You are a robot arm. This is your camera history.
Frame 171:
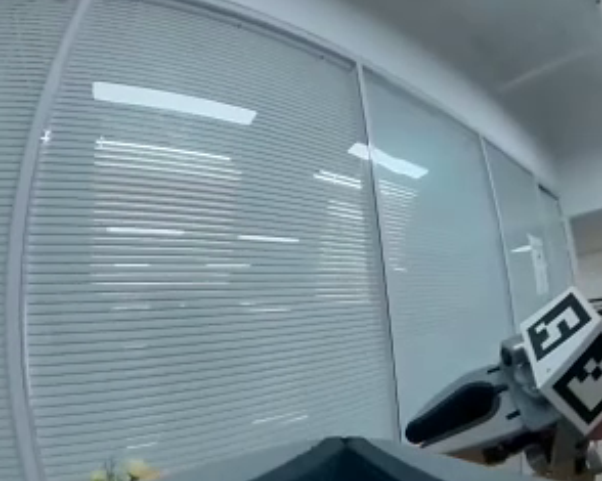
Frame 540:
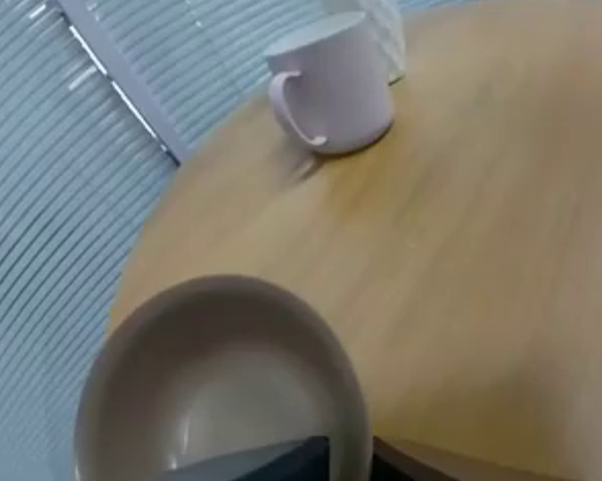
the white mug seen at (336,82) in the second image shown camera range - 20.8 cm
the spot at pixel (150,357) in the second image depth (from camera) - 12.1 cm
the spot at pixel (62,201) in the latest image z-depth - 50.2 cm
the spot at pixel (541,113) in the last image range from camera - 19.6 cm
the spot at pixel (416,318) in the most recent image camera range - 13.3 cm
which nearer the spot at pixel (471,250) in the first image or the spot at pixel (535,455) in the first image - The spot at pixel (535,455) in the first image
